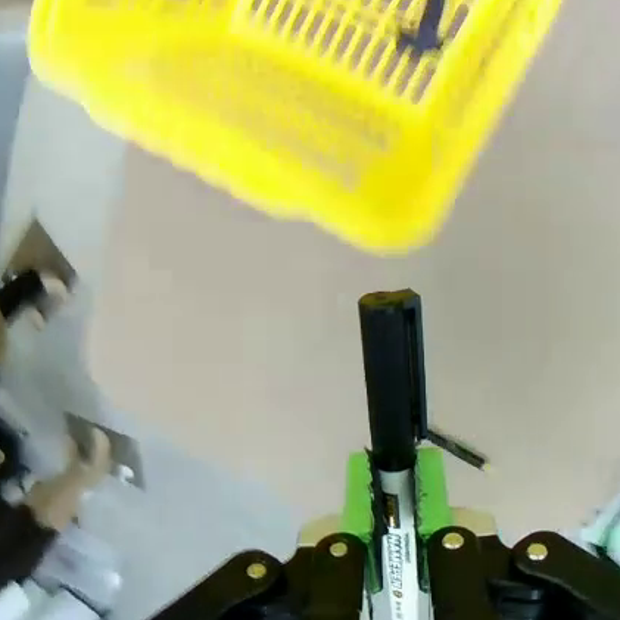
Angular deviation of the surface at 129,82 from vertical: 6 degrees
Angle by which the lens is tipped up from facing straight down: 31 degrees
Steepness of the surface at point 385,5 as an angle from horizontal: 1 degree
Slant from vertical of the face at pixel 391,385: 74 degrees
